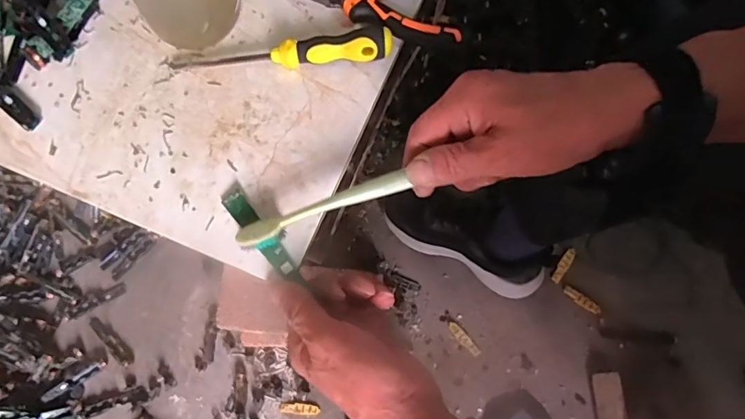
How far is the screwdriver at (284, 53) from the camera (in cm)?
34.0
